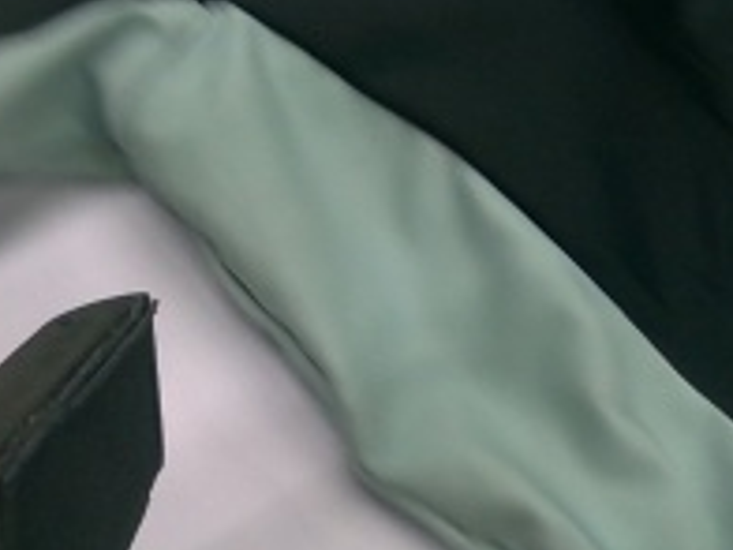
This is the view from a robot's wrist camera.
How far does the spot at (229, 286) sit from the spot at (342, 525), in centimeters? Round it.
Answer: 6 centimetres
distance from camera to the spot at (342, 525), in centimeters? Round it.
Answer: 15 centimetres
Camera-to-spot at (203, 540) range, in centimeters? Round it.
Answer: 15 centimetres
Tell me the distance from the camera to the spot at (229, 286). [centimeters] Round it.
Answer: 18 centimetres
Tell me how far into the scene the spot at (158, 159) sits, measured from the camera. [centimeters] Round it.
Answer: 18 centimetres
